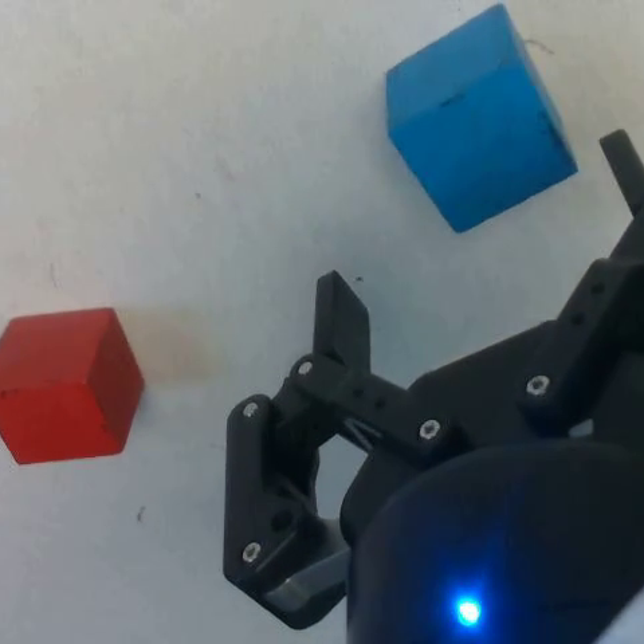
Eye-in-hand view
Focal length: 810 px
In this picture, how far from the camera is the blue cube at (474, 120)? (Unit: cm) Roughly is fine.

27 centimetres

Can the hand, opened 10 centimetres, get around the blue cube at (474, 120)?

yes

